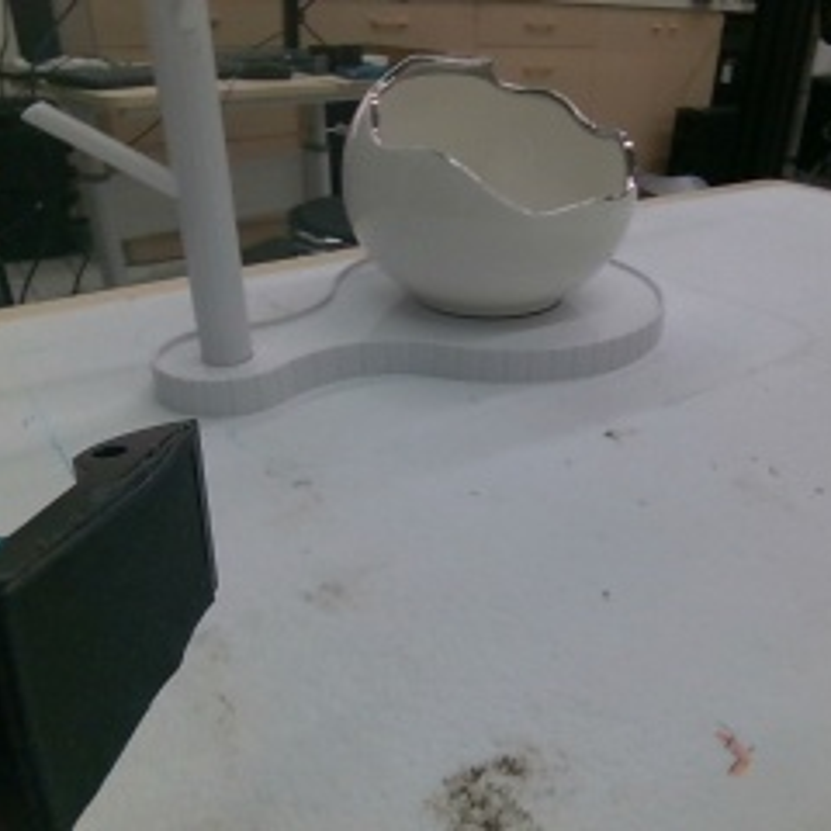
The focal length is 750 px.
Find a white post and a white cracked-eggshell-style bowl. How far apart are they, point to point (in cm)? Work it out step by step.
White post: pixel (174, 60), depth ≈ 24.6 cm
White cracked-eggshell-style bowl: pixel (524, 226), depth ≈ 30.2 cm
Offset in the image plane ≈ 12.6 cm
Depth offset = 30.2 − 24.6 = 5.6 cm
Total distance = √(offset in the image plane² + depth offset²) = √(12.6² + 5.6²) = 13.8 cm
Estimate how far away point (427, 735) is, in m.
0.166
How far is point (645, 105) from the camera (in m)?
3.048
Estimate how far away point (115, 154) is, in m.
0.251
